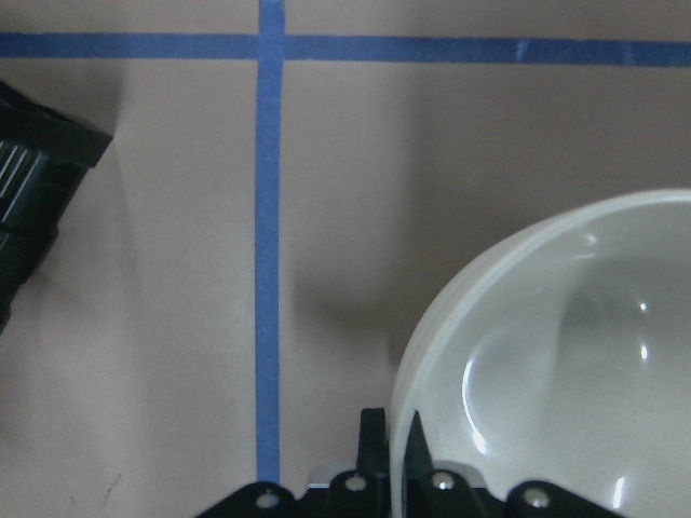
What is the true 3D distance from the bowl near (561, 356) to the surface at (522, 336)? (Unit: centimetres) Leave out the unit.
1.9
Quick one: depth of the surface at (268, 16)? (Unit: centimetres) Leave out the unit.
19.8
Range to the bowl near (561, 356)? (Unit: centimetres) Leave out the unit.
20.1
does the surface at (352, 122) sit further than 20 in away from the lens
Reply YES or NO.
NO
